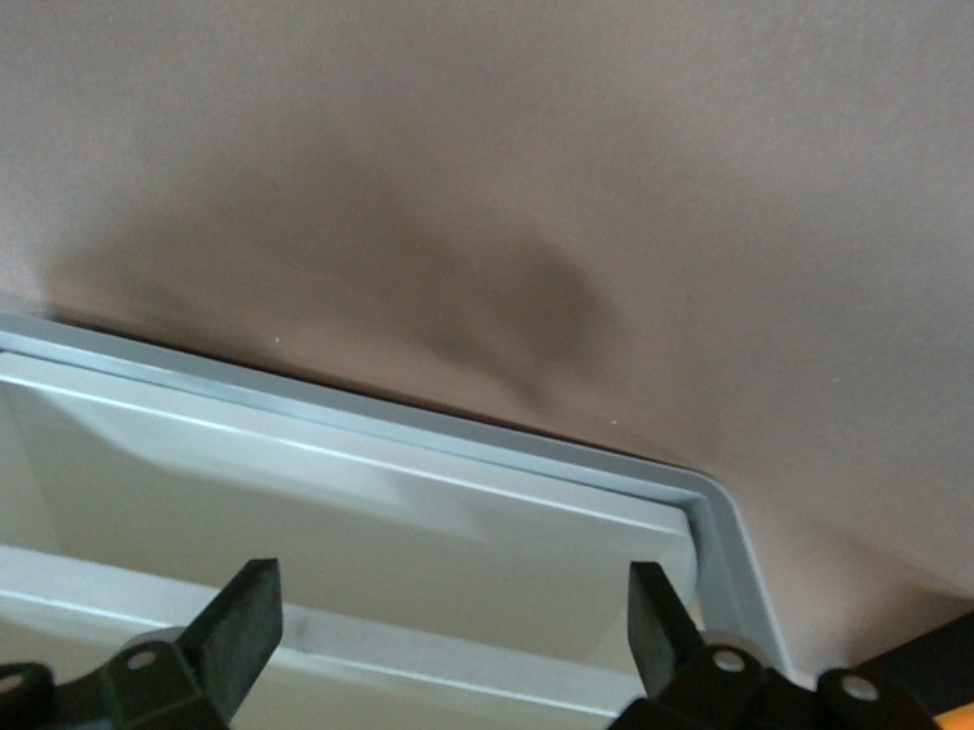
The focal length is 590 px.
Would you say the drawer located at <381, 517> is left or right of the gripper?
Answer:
Left
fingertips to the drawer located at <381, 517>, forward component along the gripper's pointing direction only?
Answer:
6.1 cm
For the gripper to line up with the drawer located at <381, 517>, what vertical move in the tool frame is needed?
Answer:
0.1 cm up
